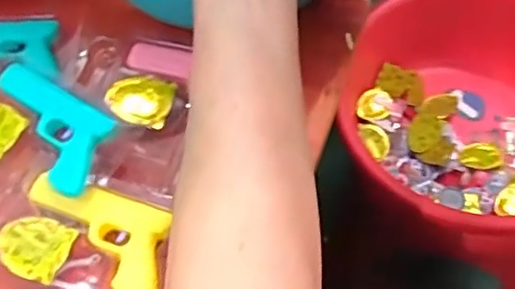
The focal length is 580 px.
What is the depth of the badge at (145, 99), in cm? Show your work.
Edge pixels: (106, 90), (171, 111)
Real size ~ 5.2 cm
Apparent size = sqrt((171 - 106)**2 + (111 - 90)**2) = 68 px
Distance from the camera = focal length * real size / apparent size = 580 * 5.2 / 68 = 44.4 cm
